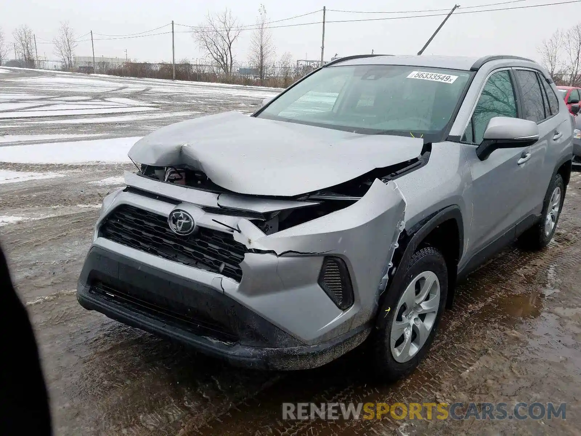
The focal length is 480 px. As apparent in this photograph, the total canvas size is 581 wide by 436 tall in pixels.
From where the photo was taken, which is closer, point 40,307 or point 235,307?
point 235,307

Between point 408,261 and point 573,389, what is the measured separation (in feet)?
4.21

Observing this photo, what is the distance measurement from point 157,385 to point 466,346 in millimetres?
1907

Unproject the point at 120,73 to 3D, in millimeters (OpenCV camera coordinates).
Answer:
(-18208, -15415, 51406)

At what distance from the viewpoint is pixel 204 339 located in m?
2.15

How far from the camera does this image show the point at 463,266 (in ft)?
10.2

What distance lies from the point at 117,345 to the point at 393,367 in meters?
1.63

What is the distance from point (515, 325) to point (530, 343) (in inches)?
9.4

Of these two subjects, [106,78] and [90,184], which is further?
[106,78]

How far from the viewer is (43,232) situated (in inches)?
183

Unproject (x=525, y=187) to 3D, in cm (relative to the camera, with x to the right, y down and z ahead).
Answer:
(184, -24, 376)

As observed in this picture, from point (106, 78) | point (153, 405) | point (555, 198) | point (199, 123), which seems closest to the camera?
point (153, 405)

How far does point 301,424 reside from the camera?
7.64ft

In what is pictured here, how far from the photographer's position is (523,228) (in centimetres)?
402

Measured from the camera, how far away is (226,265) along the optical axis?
212 centimetres

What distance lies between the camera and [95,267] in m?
2.45

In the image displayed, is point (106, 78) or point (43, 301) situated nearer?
point (43, 301)

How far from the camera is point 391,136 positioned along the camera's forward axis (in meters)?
2.94

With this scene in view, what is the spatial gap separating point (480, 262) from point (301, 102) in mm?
1839

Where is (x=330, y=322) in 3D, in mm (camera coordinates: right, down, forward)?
(173, 453, 2098)

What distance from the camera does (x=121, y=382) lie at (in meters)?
2.56

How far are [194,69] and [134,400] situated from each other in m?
47.4

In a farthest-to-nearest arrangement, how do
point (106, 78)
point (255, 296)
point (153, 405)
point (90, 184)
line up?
point (106, 78)
point (90, 184)
point (153, 405)
point (255, 296)
